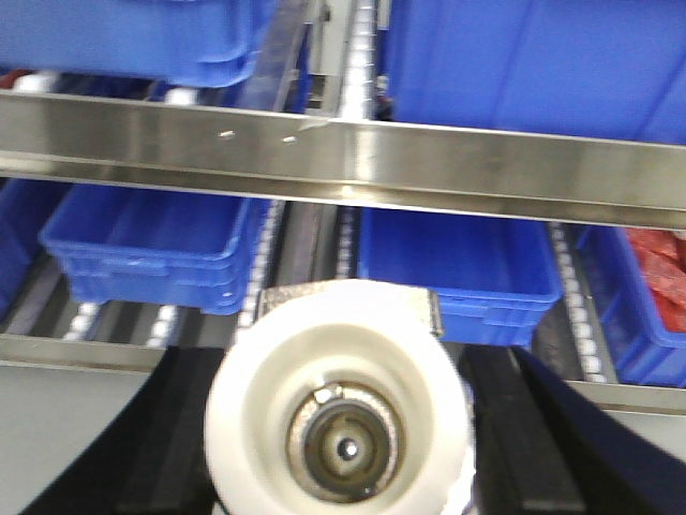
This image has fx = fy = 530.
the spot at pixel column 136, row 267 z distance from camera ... 35.8 inches.
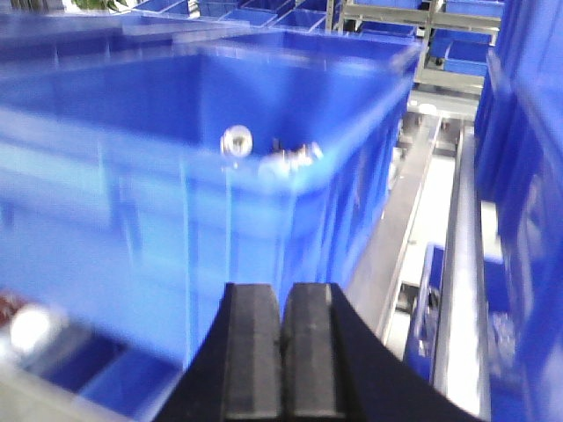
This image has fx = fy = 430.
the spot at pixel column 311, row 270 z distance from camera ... 11.0 inches.
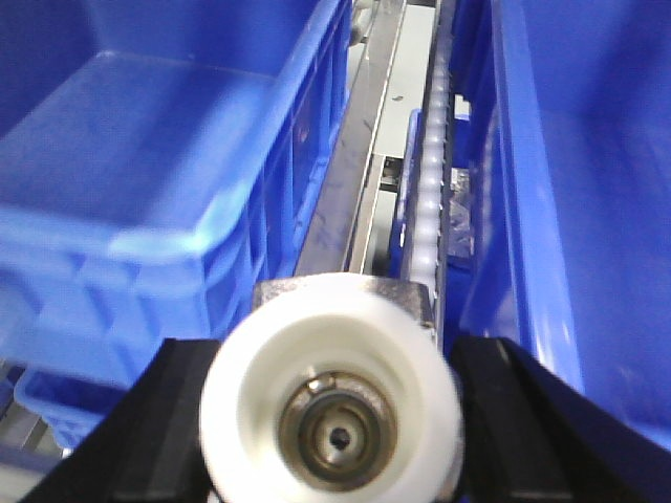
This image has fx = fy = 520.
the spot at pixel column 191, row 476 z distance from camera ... 3.0 inches.
